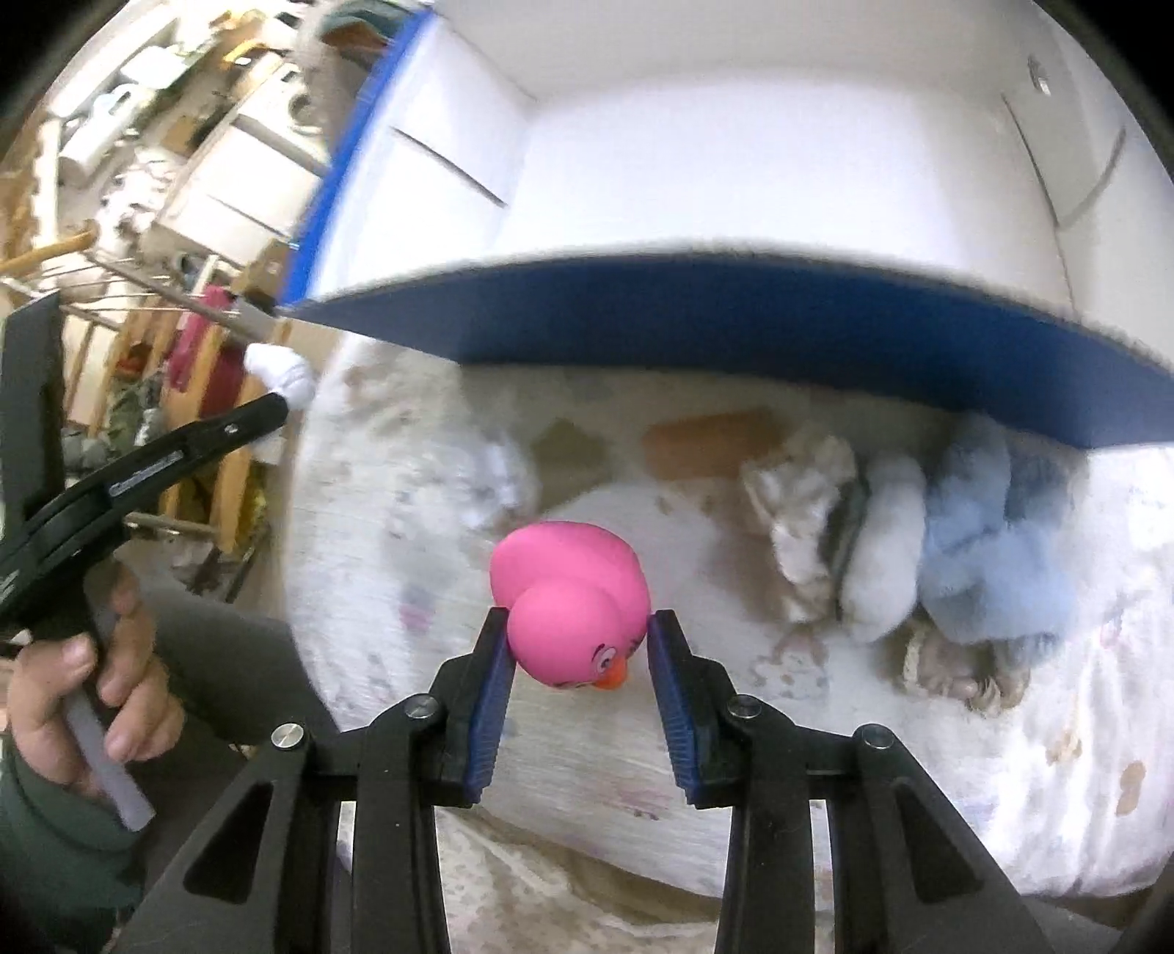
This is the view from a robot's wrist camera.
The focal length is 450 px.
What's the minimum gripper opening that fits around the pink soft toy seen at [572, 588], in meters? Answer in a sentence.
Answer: A gripper closing on the pink soft toy seen at [572, 588] needs an opening of about 0.04 m.
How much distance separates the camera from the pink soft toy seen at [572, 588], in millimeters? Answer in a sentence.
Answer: The distance between the lens and the pink soft toy seen at [572, 588] is 106 mm.
